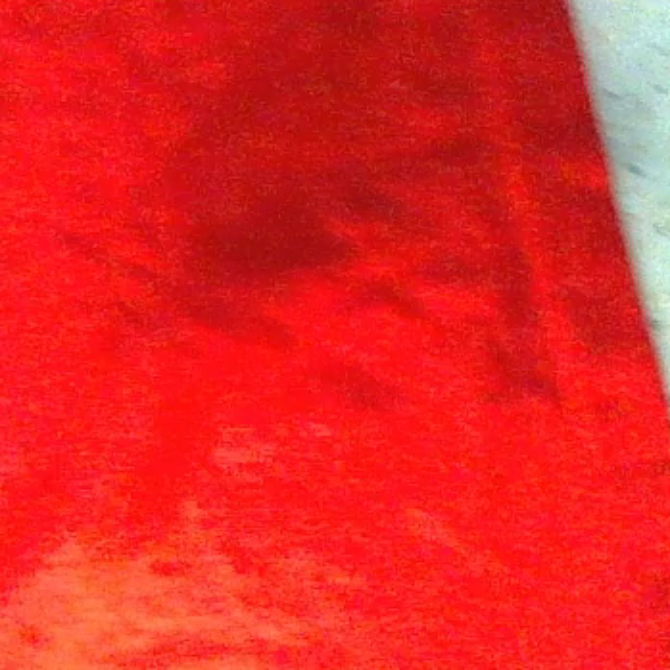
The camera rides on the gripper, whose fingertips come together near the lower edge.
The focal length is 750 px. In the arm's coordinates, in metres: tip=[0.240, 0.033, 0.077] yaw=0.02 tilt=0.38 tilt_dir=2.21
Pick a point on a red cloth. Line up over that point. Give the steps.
Red cloth: at (175, 336)
Spot straight below the gripper: (397, 497)
Error right in the image ≈ -0.046 m
Error up in the image ≈ 0.034 m
Image right, in the arm's axes = (cos(yaw), sin(yaw)) = (cos(0.02), sin(0.02)) = (1.000, 0.020)
Image up, in the arm's axes = (-sin(yaw), cos(yaw)) = (-0.020, 1.000)
Move = error right · image right + error up · image up = -0.046 · (1.000, 0.020) + 0.034 · (-0.020, 1.000) = (-0.047, 0.033) m
Goal = tip + move = (0.240, 0.033) + (-0.047, 0.033) = (0.193, 0.066) m
Length of the move = √((-0.047)² + 0.033²) = 0.057 m
Lined up already (within 0.02 m)? 0.057 ≥ 0.02, so no
